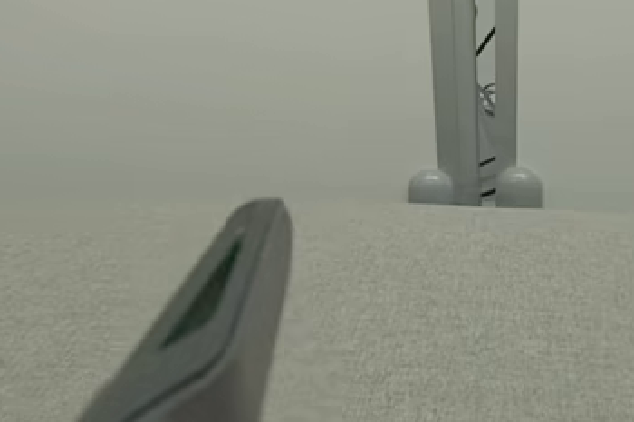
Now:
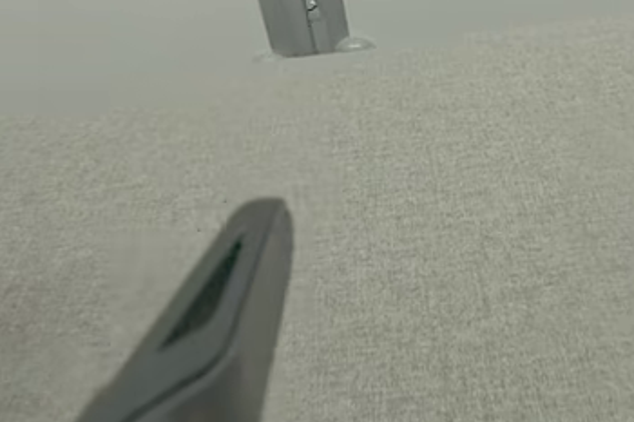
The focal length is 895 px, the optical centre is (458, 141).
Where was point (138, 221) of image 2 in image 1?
[354, 399]
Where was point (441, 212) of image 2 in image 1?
out of view
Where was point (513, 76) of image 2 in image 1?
out of view
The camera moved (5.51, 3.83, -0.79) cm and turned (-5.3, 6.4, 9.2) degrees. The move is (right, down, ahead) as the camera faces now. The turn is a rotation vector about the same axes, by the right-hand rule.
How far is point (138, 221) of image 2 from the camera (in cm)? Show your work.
Match in image 1: (354, 399)
Lens distortion: small
Corrected for the turn = (354, 399) rotated by (5.3, -6.4, -9.2) degrees = (291, 336)
Disparity in x = 291 - 138 = 153 px
Pixels from centre = 291 - 458 = -167 px
Depth = (focal length * move right - pixels from centre * move ahead) / disparity = (895 * 5.51 - (-167) * (-0.79)) / 153 = (4931.45 - 131.93) / 153 = 4799.52 / 153 = 31.4 cm
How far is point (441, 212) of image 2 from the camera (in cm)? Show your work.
Match in image 1: out of view, so can't triangulate
Depth: about 30.1 cm
